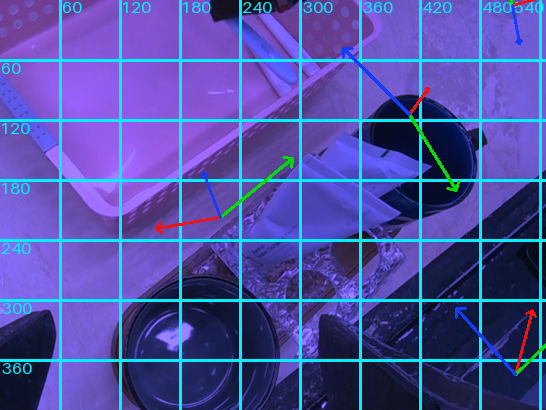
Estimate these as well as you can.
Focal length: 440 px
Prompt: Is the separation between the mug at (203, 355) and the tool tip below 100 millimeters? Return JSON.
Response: {"value": false}

